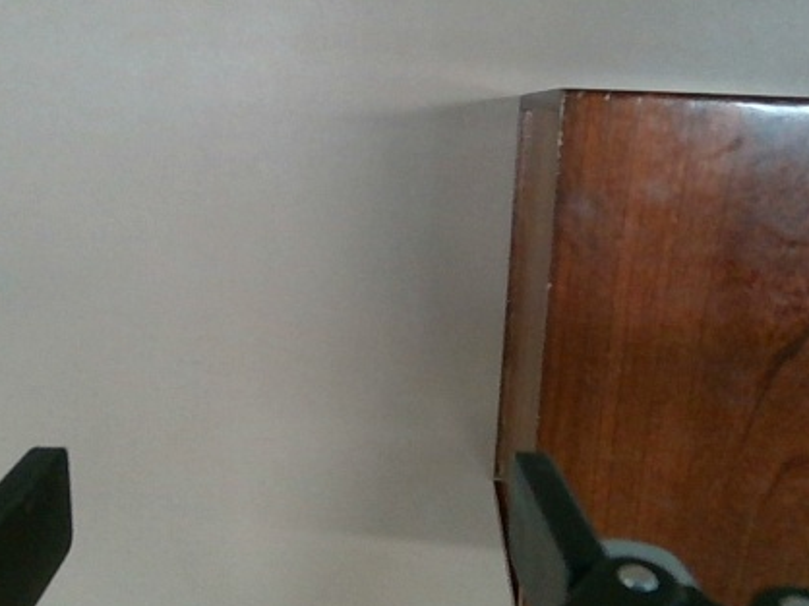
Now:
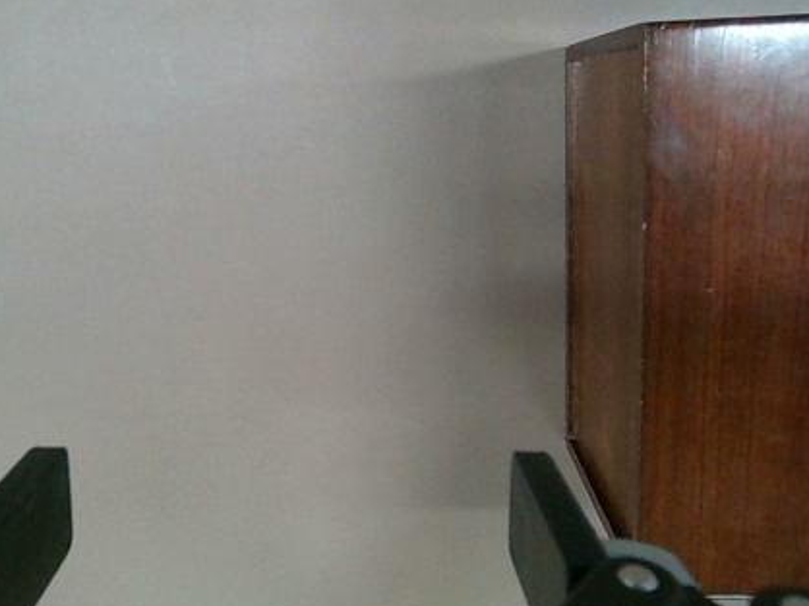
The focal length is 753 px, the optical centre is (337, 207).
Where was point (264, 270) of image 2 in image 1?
[214, 285]
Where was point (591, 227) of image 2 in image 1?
[522, 276]
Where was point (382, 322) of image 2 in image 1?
[323, 347]
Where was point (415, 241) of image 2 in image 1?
[361, 271]
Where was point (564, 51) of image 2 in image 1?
[518, 100]
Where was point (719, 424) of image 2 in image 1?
[609, 486]
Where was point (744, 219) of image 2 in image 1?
[646, 288]
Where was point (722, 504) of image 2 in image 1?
hidden
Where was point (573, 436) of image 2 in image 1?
[499, 478]
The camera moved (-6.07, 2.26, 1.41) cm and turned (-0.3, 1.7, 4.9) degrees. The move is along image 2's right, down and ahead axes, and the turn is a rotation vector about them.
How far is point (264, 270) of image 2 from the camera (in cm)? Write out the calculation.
Same point in image 1: (214, 285)
Lens distortion: small
Corrected for the turn = (214, 285) rotated by (0.3, -1.7, -4.9) degrees = (198, 293)
Parallax in x = 198 - 264 = -66 px
Pixels from centre = 198 - 337 = -139 px
Depth = (focal length * move right - pixels from centre * move ahead) / parallax = (753 * (-6.07) - (-139) * 1.41) / (-66) = (-4570.71 - (-195.99)) / (-66) = -4374.72 / (-66) = 66.3 cm
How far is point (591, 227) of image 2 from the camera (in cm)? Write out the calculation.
Same point in image 1: (522, 276)
Lens distortion: small
Corrected for the turn = (522, 276) rotated by (0.3, -1.7, -4.9) degrees = (503, 257)
Parallax in x = 503 - 591 = -88 px
Pixels from centre = 503 - 337 = 166 px
Depth = (focal length * move right - pixels from centre * move ahead) / parallax = (753 * (-6.07) - 166 * 1.41) / (-88) = (-4570.71 - 234.06) / (-88) = -4804.77 / (-88) = 54.6 cm
